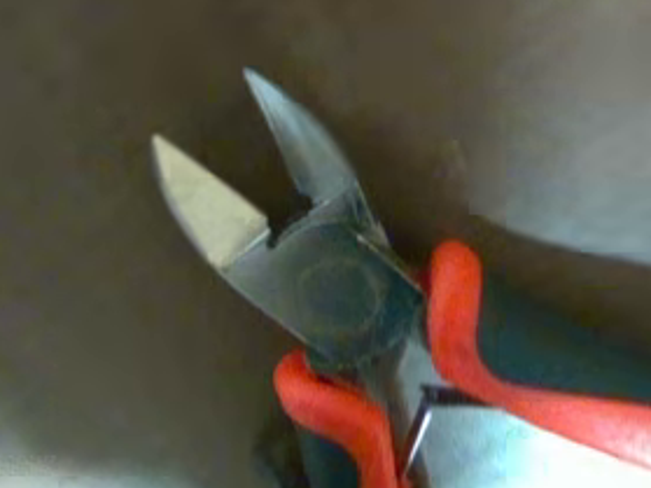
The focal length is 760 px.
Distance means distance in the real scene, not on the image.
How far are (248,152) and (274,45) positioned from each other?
0.01 m

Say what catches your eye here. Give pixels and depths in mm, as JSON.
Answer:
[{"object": "side cutters", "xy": [383, 323], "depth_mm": 77}]

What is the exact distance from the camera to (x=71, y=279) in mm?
84

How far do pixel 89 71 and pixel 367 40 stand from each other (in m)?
0.03

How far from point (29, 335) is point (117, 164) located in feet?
0.08

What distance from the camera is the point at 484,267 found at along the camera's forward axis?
0.272ft

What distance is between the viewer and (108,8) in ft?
0.24

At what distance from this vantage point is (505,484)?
86 millimetres

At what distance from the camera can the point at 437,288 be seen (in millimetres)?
76

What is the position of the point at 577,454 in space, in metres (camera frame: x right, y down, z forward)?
(0.029, 0.024, 0.084)

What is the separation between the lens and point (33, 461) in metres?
0.09

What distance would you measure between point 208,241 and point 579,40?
0.04m

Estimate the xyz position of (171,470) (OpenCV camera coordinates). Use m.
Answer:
(-0.019, 0.028, 0.093)

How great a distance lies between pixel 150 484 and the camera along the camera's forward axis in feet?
0.31

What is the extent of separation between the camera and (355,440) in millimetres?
79
